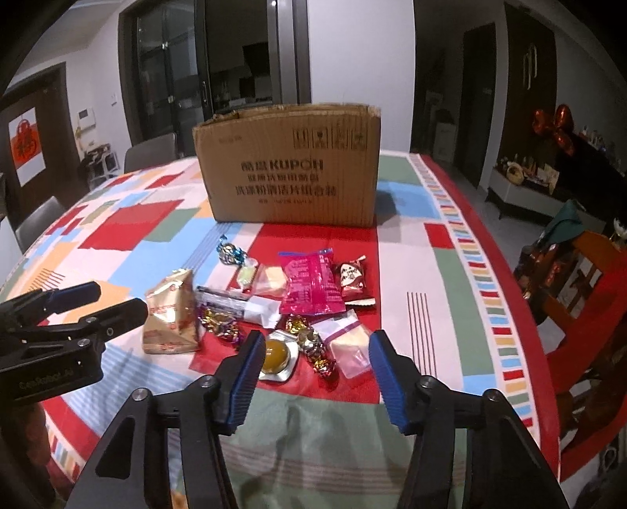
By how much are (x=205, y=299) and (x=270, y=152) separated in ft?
0.582

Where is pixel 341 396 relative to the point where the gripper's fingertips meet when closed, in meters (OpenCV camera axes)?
(0.017, 0.055, 0.029)

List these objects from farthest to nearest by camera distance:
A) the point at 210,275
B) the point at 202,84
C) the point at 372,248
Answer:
1. the point at 202,84
2. the point at 372,248
3. the point at 210,275

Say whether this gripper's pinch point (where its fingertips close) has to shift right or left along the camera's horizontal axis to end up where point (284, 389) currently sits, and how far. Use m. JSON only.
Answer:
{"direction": "left", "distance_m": 0.025}

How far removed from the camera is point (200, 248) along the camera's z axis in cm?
30.0

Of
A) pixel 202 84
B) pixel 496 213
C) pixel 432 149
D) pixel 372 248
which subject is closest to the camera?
pixel 372 248

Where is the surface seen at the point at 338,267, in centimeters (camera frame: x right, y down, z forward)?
(2.2, -0.3, 24.4)

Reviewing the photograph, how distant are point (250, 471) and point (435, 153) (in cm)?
371.7

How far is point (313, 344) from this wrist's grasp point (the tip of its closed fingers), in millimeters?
45

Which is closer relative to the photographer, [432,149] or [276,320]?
[276,320]

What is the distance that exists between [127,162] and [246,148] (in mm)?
1033

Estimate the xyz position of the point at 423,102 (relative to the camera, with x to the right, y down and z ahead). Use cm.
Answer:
(158.1, -248.4, 269.4)

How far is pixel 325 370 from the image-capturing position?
15.8 centimetres

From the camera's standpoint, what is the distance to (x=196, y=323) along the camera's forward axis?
7.87 inches

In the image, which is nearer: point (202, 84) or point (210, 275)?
point (210, 275)

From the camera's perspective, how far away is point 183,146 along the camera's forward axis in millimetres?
1529

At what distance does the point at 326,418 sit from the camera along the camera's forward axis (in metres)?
0.146

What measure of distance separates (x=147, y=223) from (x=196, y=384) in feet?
1.412

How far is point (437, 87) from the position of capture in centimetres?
247.4

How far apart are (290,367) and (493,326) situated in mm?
195

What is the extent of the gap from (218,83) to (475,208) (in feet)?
12.972

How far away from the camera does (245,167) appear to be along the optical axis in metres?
0.272

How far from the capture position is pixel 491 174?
1791 mm

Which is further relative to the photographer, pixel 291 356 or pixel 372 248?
pixel 372 248

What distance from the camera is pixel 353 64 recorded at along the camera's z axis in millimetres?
962

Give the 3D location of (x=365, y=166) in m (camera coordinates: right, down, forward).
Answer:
(0.054, -0.116, 0.252)

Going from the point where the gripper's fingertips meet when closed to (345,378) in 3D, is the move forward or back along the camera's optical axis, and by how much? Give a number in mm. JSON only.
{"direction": "forward", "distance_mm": 40}
